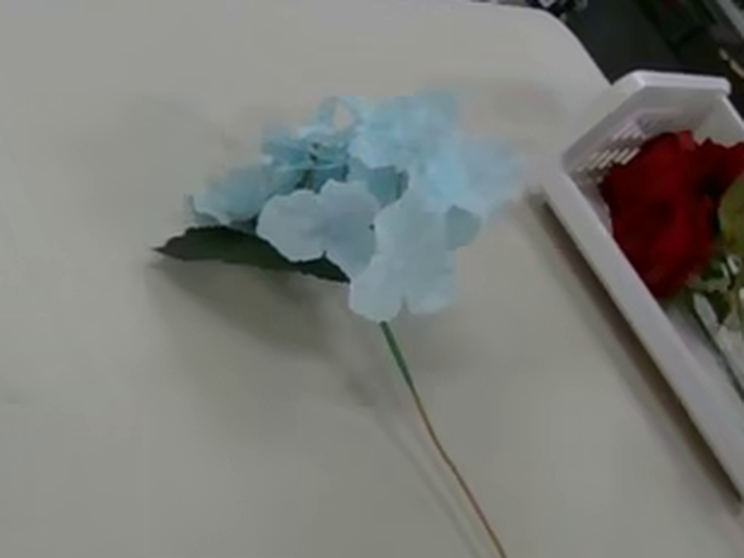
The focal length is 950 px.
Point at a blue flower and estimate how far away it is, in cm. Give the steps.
Pixel: (341, 221)
Edges: (266, 208), (376, 236)
Size in the image = √((376 − 266)² + (236 − 208)²) = 114 px
Actual size ≈ 5.4 cm
Distance from the camera = focal length × actual size ÷ size in the image = 950 × 5.4 ÷ 114 = 45.0 cm
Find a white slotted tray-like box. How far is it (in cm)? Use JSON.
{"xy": [571, 184], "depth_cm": 75.0}
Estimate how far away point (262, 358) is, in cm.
48.2
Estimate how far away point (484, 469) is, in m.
0.553
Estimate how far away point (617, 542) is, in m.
0.605
